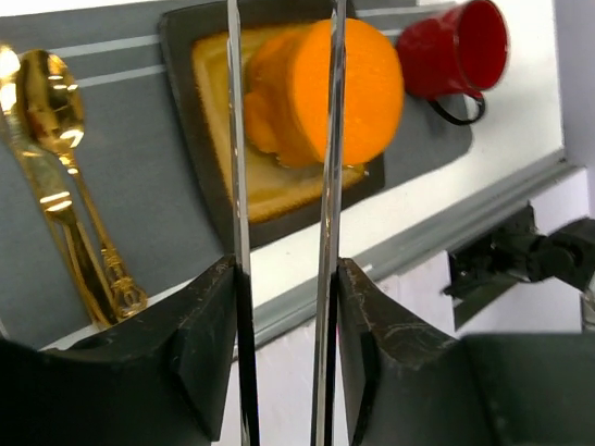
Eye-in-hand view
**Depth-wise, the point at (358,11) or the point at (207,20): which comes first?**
the point at (207,20)

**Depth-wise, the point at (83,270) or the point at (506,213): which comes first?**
the point at (83,270)

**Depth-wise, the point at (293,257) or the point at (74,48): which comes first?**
the point at (74,48)

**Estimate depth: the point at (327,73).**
303 mm

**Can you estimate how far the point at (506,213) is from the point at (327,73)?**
433 mm

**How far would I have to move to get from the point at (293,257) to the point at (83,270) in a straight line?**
189 mm

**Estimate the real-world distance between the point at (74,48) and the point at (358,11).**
268 mm

